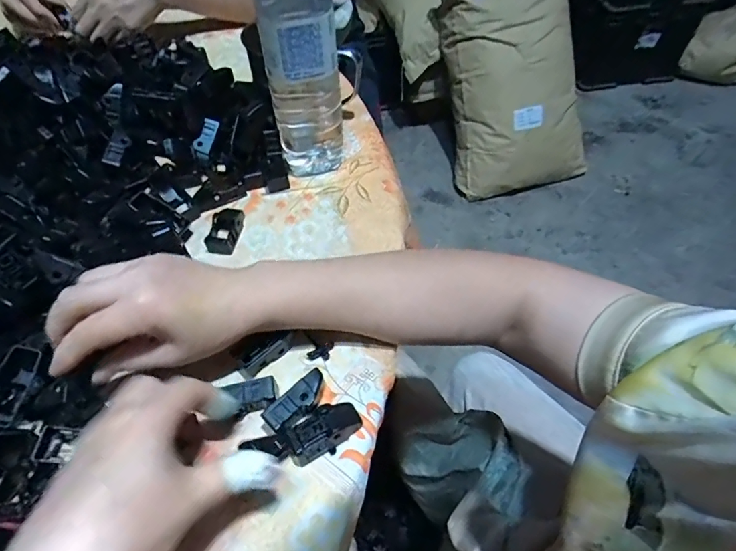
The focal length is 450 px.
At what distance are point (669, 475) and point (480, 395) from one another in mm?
386

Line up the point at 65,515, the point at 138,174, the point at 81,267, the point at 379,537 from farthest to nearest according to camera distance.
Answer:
the point at 379,537 → the point at 138,174 → the point at 81,267 → the point at 65,515

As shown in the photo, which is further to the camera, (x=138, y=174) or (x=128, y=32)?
(x=128, y=32)

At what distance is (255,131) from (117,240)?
0.16m

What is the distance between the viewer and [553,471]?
20.83 inches

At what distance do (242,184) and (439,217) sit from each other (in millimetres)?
1138

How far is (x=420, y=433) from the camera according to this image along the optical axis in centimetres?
60.9

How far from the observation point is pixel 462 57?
58.48 inches

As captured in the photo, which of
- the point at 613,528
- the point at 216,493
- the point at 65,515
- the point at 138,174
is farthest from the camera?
the point at 138,174

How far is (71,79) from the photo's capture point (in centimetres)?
45.9

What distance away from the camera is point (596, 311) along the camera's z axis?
12.33 inches

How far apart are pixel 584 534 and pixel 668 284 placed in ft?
4.61

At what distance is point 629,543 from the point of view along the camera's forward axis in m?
0.27

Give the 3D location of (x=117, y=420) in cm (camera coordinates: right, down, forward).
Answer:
(-11.9, 6.9, 21.4)

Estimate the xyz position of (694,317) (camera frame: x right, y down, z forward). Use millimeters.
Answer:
(188, 25, 259)

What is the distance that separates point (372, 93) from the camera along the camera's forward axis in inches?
43.05

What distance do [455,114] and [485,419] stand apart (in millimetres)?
1226

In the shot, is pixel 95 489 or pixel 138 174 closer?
pixel 95 489

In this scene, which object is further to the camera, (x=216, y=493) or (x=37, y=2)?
(x=37, y=2)

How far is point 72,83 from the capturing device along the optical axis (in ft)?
1.50

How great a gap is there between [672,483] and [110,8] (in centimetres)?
74.4

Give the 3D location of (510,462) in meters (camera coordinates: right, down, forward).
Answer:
(0.165, 0.216, 0.519)

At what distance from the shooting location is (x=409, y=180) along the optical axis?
1688 mm
